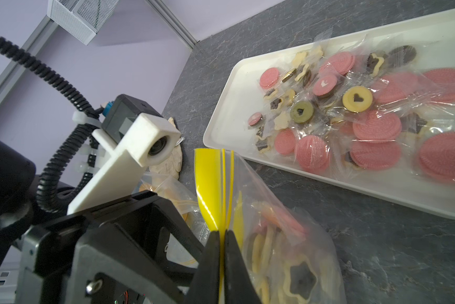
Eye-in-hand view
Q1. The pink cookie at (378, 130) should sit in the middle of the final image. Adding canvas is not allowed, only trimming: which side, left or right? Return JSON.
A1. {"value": "left"}

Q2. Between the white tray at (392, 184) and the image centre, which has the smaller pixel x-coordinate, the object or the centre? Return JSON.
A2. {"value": "the centre"}

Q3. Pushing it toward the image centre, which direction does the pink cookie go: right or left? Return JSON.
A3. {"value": "left"}

